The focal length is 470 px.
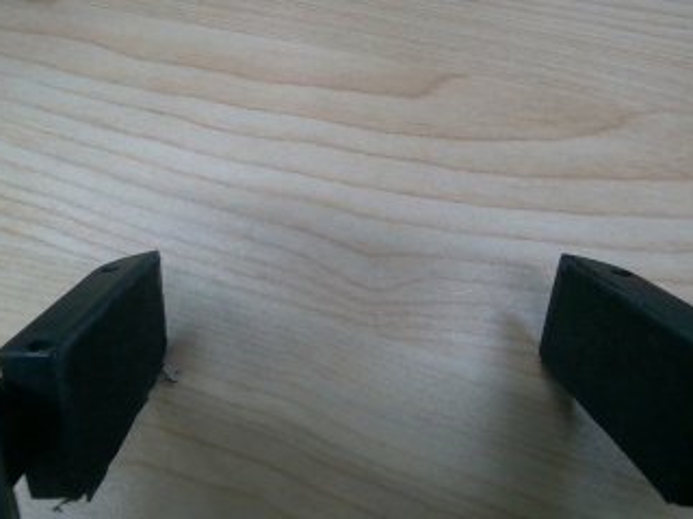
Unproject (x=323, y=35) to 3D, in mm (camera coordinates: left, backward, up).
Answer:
(7, -150, 72)

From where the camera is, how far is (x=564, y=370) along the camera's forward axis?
94 mm

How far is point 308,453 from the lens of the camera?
0.10m

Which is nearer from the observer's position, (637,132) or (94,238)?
(94,238)

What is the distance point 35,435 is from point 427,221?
94mm

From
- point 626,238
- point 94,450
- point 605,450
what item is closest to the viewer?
point 94,450

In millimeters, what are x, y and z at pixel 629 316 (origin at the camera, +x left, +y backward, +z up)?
(-42, -74, -9)

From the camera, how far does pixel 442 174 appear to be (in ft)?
0.42

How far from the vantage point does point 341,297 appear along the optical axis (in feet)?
0.36

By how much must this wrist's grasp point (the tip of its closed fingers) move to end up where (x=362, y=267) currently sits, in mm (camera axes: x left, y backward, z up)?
(-5, -2, 5)

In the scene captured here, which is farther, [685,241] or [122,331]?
[685,241]

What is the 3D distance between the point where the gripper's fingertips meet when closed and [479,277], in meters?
0.03

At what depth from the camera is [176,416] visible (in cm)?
9.7

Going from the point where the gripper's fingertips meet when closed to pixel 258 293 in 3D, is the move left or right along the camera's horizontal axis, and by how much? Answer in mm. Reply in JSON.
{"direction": "left", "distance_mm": 20}

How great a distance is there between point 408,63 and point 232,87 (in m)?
0.05

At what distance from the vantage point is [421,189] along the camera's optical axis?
12.6 cm

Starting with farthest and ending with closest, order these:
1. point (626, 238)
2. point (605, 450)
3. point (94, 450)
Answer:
point (626, 238) > point (605, 450) > point (94, 450)

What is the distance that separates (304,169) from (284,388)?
0.06 metres

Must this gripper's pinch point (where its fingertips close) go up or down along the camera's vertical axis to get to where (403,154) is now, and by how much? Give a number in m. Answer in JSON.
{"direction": "up", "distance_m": 0.035}

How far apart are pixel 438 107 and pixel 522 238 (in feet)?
0.15

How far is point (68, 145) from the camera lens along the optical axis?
12.6cm

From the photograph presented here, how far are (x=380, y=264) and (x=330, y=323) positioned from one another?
0.063ft

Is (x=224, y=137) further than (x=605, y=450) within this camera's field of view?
Yes

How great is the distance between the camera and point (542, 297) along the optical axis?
0.376 feet

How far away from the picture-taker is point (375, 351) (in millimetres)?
106

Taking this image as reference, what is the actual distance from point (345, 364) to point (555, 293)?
0.04 meters

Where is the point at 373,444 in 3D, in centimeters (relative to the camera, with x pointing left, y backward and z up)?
(-0.5, -9.8, -3.8)
